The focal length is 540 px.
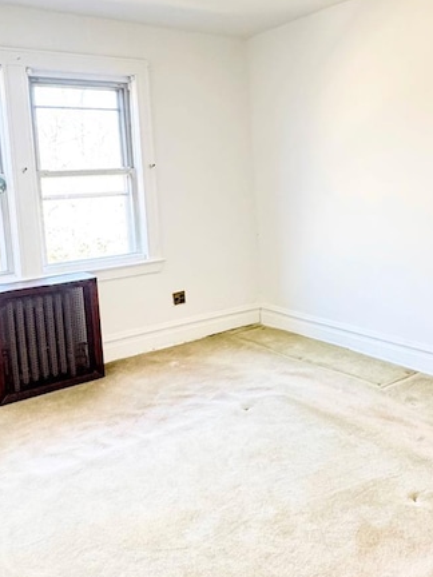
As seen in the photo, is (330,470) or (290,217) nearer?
(330,470)

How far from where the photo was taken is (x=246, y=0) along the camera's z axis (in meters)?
3.27

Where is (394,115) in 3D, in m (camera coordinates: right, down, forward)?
(1.11, -1.07, 3.16)

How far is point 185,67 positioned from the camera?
402 centimetres

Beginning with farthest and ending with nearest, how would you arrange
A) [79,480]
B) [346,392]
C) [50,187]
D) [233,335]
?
[233,335] > [50,187] > [346,392] > [79,480]

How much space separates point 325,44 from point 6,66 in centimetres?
207

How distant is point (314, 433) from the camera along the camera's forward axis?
2.71 metres

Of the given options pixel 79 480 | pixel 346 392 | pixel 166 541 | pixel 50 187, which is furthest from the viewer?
pixel 50 187

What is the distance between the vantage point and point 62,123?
371cm

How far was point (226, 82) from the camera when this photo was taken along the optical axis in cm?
422

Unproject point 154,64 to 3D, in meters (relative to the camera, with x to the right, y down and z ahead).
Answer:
(-0.45, -1.65, 3.89)

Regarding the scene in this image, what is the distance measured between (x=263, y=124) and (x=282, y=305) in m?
1.47

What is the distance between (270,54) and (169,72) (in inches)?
31.7

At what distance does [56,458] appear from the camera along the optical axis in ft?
8.95

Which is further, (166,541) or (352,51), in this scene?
(352,51)

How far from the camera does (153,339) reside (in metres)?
4.17

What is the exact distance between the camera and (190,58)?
4035 mm

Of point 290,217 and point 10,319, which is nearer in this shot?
point 10,319

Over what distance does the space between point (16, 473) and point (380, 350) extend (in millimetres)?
2224

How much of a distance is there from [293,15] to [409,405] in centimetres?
270

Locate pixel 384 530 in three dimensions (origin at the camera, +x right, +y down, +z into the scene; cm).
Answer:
(60, 84, 196)

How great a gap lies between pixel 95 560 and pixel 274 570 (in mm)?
616

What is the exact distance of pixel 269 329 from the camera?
450 centimetres
